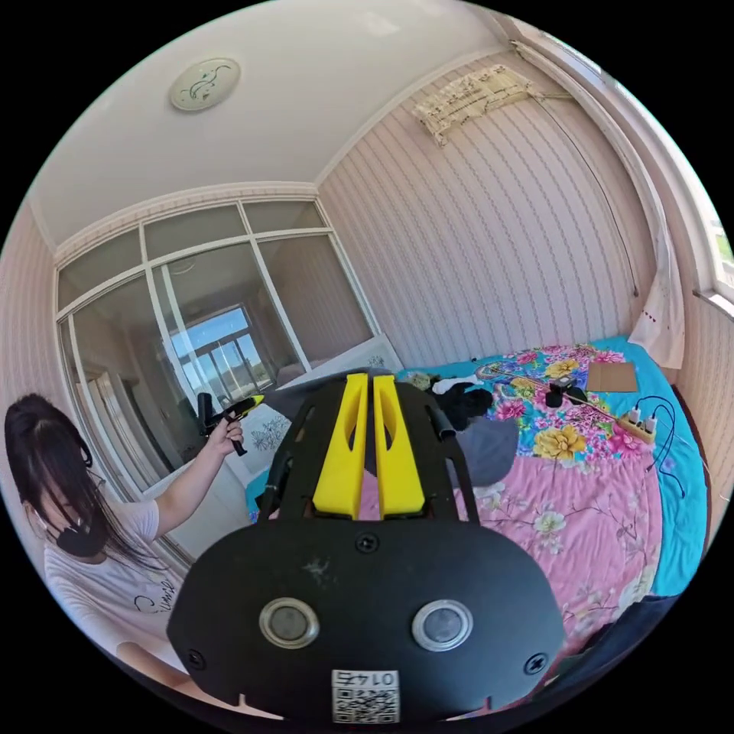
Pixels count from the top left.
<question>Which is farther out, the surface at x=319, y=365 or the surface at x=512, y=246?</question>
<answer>The surface at x=319, y=365.</answer>
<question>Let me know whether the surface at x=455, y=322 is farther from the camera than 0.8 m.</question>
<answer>Yep.</answer>
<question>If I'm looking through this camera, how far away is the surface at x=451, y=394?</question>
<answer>1.18 m.</answer>
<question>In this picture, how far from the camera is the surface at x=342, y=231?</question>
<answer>1.77 m.</answer>
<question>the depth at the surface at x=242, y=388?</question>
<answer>1.38 m.</answer>
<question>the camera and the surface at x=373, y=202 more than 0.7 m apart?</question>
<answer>Yep.</answer>
